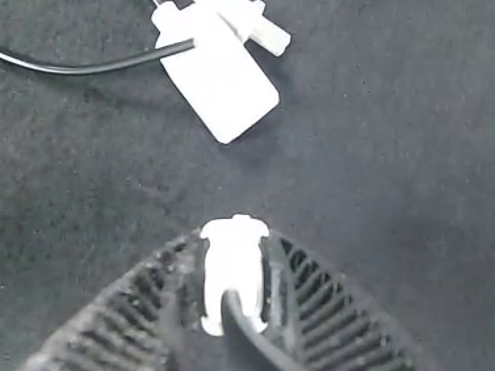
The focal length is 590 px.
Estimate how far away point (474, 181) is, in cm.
26.8
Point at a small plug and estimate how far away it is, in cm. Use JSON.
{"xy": [235, 264], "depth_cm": 12.3}
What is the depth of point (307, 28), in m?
0.25
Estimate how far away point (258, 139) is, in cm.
24.7
